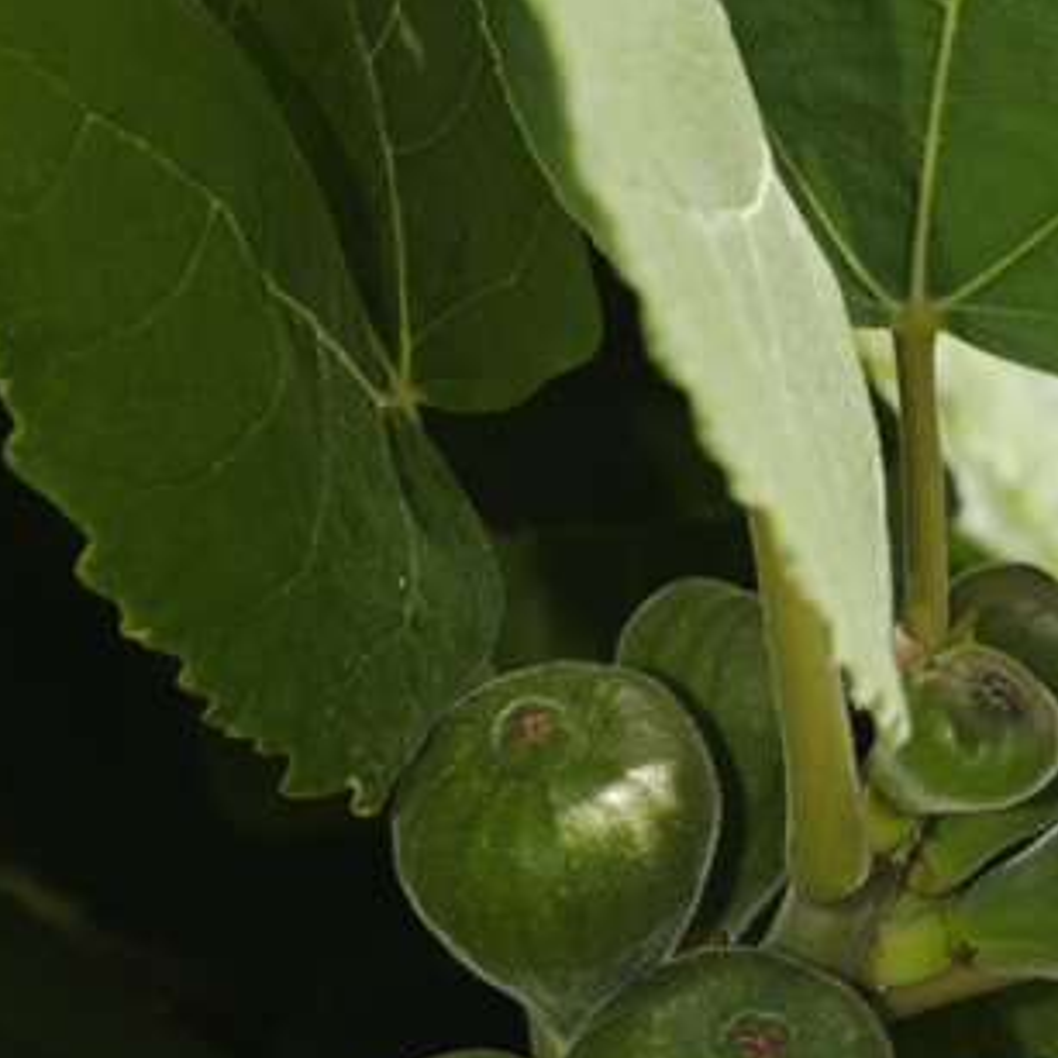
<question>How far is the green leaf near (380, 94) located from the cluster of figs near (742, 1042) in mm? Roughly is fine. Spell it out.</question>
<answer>one hundred thirty-five millimetres</answer>
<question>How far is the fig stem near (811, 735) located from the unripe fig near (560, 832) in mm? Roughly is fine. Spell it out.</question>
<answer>thirty-two millimetres</answer>
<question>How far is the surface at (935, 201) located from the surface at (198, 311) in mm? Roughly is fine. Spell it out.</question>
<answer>one hundred ten millimetres</answer>
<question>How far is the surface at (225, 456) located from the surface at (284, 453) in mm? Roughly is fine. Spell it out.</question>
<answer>ten millimetres</answer>
